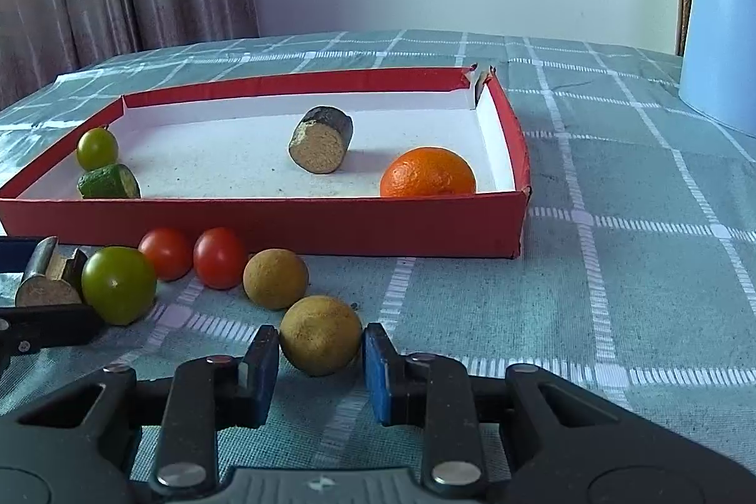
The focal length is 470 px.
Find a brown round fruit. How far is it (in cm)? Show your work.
Pixel: (319, 335)
Edge pixels: (291, 364), (349, 306)
Size in pixels = √((349 − 291)² + (364 − 306)²) = 82 px
Real size ≈ 2.5 cm
Distance = focal length × real size / size in pixels = 470 × 2.5 / 82 = 14.3 cm
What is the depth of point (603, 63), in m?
0.47
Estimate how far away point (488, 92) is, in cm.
32.2
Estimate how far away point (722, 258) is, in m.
0.18
